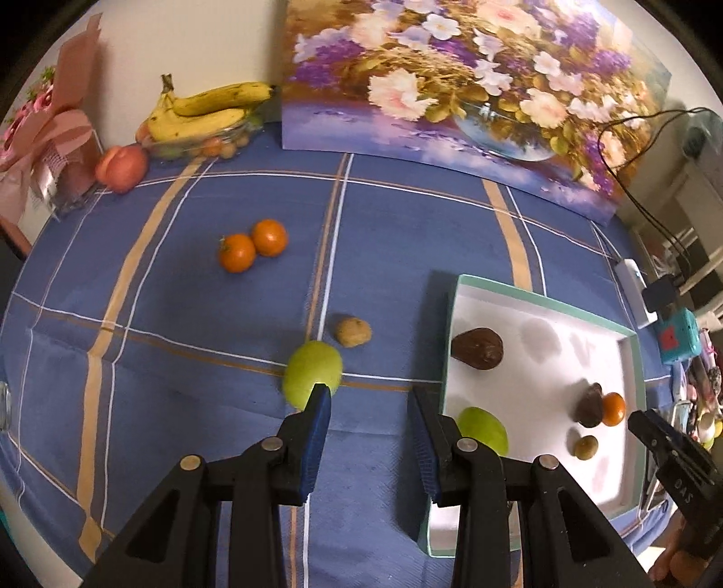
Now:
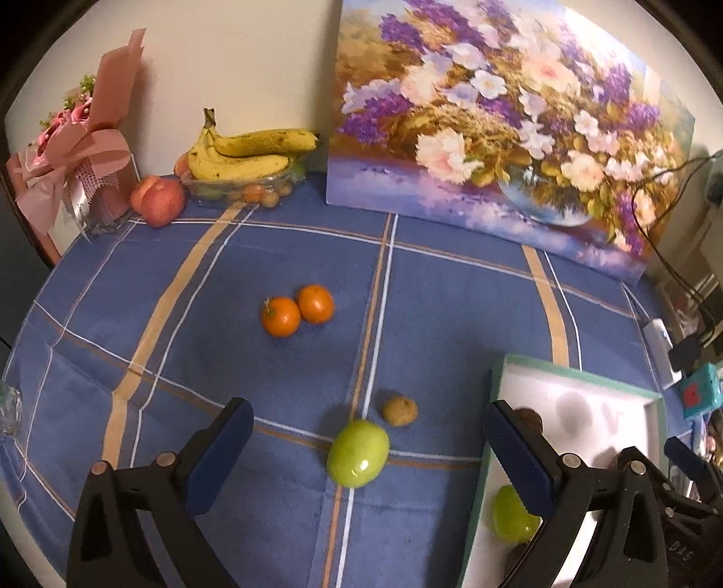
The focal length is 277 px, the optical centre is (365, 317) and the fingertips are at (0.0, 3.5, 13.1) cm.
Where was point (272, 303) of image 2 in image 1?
[227, 240]
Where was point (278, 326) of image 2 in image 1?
[233, 262]
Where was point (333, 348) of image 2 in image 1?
[287, 277]
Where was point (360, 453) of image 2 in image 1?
[312, 373]
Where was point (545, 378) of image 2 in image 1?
[506, 303]
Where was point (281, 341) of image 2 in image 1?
[238, 276]
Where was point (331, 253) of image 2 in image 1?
[286, 192]
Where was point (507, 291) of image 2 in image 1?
[465, 220]
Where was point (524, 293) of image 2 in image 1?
[483, 222]
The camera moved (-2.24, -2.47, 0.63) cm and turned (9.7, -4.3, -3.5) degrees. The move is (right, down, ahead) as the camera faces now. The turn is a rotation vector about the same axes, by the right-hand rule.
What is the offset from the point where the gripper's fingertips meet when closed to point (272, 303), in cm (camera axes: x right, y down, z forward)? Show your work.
In image 1: (227, 240)
Lens distortion: too large to triangulate
Depth ≈ 23.0 cm
Right of the camera ≈ -8.1 cm
Down from the camera ≈ -1.3 cm
Offset = (right, down, depth) − fingertips = (-8.1, -1.3, 23.0) − (0.0, 3.5, 13.1) = (-8.1, -4.8, 9.9) cm
Would the fingertips close on that exact spot? no
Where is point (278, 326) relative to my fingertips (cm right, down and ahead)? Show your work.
In image 1: (233, 262)
Lens distortion: too large to triangulate
Depth ≈ 22.7 cm
Right of the camera ≈ -7.4 cm
Down from the camera ≈ 0.8 cm
Offset = (right, down, depth) − fingertips = (-7.4, 0.8, 22.7) − (0.0, 3.5, 13.1) = (-7.4, -2.7, 9.6) cm
Would the fingertips close on that exact spot? no
